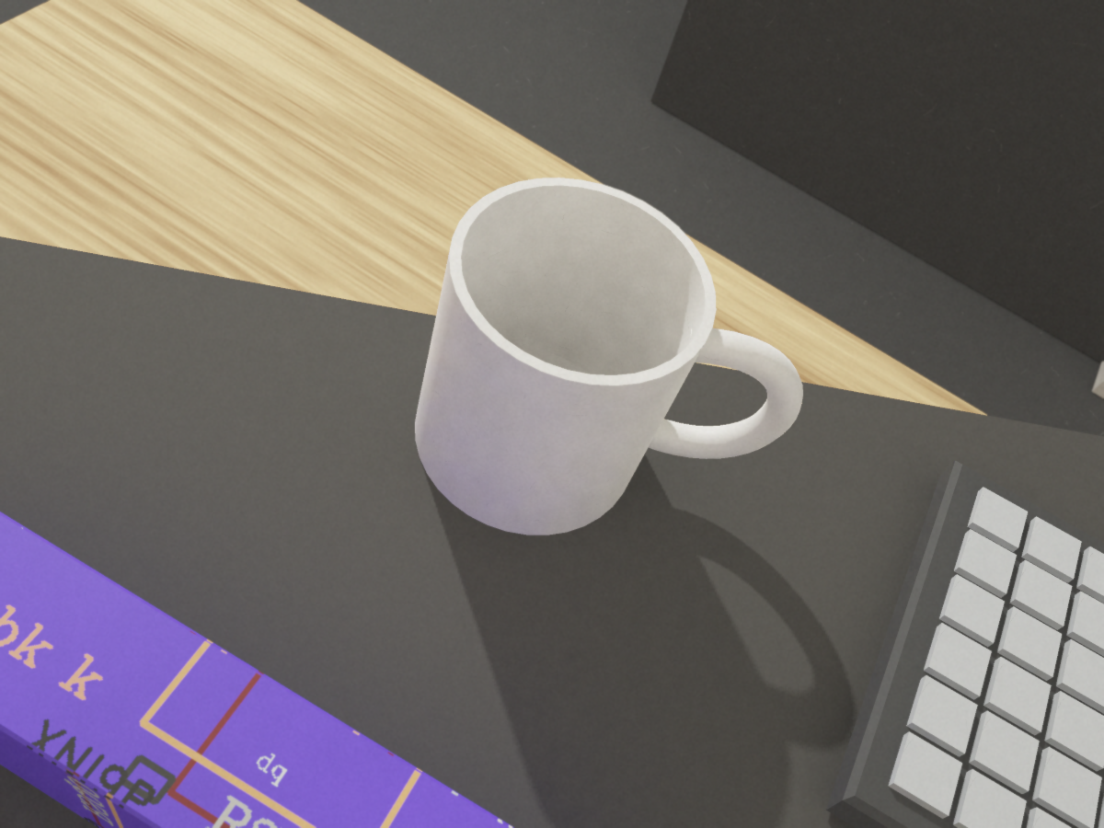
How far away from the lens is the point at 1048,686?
11.76 inches

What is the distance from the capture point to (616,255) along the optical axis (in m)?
0.303

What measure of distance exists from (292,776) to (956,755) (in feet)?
0.591

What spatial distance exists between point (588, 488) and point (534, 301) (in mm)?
68

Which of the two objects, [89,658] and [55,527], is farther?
[55,527]

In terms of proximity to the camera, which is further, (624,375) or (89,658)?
(624,375)

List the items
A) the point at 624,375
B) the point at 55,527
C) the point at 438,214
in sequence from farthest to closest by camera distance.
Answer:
the point at 438,214 > the point at 55,527 > the point at 624,375

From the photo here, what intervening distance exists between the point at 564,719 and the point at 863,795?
0.265 feet

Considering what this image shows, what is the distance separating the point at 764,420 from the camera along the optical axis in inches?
11.80

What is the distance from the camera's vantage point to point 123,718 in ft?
0.694

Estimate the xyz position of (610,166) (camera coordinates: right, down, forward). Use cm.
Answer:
(8.6, -36.5, 152.2)

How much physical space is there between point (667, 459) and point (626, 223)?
8.3cm

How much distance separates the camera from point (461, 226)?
0.268 metres

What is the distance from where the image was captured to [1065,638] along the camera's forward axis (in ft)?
1.028

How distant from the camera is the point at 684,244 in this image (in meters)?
0.283

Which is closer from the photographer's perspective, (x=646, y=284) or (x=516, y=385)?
(x=516, y=385)

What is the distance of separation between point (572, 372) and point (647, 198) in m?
1.296

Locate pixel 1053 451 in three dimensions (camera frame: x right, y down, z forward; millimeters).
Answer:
(184, 14, 377)

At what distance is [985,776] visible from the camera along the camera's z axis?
0.923 feet

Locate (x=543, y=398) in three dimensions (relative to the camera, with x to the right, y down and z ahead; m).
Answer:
(-0.002, -0.004, 0.254)

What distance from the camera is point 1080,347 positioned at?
151.2 cm

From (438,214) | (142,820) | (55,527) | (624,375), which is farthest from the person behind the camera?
(438,214)

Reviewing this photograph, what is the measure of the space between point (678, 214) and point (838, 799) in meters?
1.287
